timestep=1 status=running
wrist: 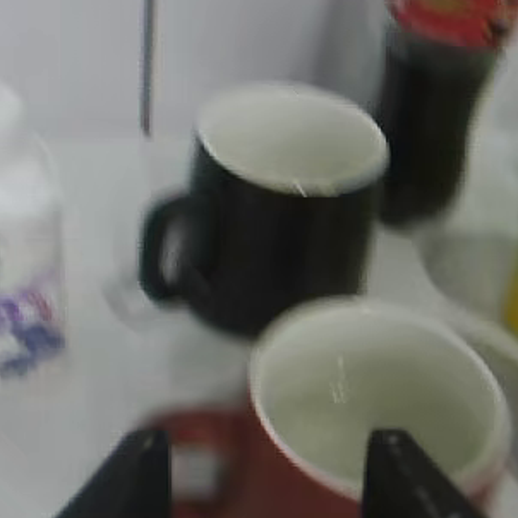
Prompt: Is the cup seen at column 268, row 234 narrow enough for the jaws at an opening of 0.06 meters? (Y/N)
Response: N.

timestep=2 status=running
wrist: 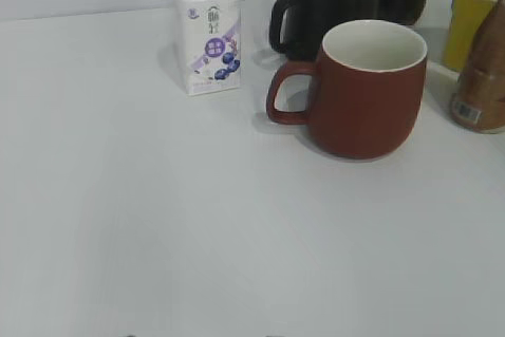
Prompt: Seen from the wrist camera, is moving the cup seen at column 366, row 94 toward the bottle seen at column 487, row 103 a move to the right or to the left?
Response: Right.

